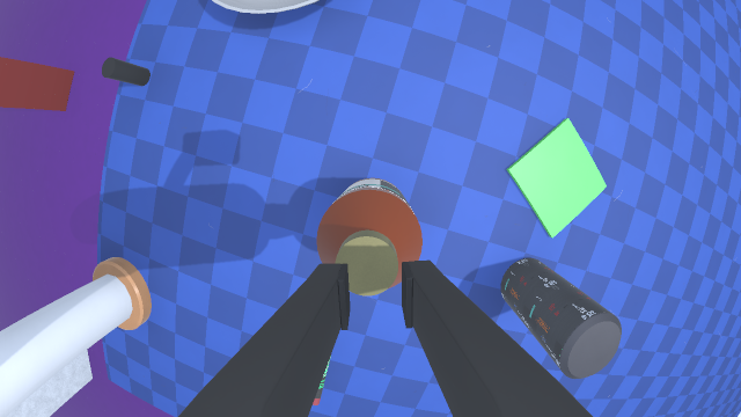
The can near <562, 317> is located 5.9 inches from the end effector's fingertips.
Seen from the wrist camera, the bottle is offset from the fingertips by 0.1 inches left.
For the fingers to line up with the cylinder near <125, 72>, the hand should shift 9.4 inches left.
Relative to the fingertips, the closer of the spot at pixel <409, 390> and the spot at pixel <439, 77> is the spot at pixel <439, 77>.
